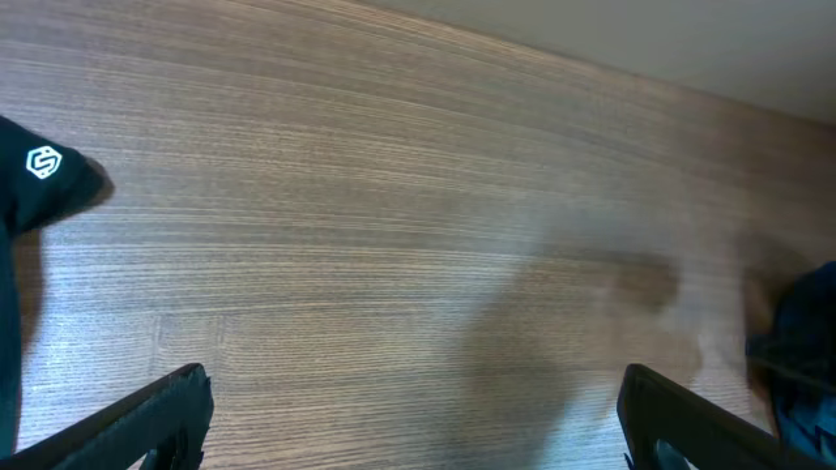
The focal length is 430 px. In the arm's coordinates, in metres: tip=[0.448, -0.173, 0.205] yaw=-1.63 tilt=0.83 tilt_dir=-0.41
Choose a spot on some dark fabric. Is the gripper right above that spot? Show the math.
Dark fabric: at (50, 182)
Spot straight below the gripper: (304, 375)
Gap right in the image ~ -0.160 m
Gap up in the image ~ 0.109 m
Image right, in the arm's axes = (cos(yaw), sin(yaw)) = (cos(-1.63), sin(-1.63)) = (-0.059, -0.998)
Image up, in the arm's axes = (-sin(yaw), cos(yaw)) = (0.998, -0.059)
Move = gap right * image right + gap up * image up = -0.160 * (-0.059, -0.998) + 0.109 * (0.998, -0.059) = (0.118, 0.153) m
Target = tip + move = (0.448, -0.173) + (0.118, 0.153) = (0.566, -0.020) m
Length of the move = sqrt(0.118**2 + 0.153**2) = 0.193 m
Lined up (within 0.02 m)? 0.193 >= 0.02, so no
